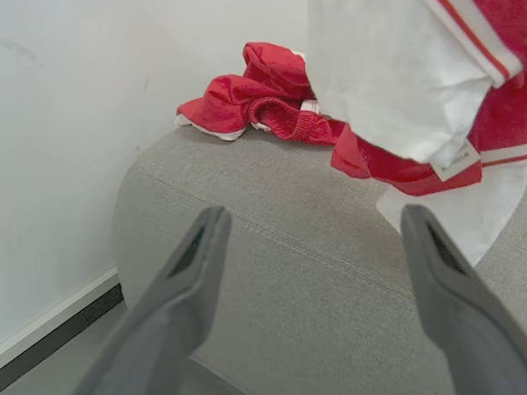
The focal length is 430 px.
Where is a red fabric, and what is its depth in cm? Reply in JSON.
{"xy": [259, 97], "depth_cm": 49.6}
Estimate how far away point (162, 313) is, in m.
0.076
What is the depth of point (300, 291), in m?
0.401
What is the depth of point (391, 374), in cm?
36.2
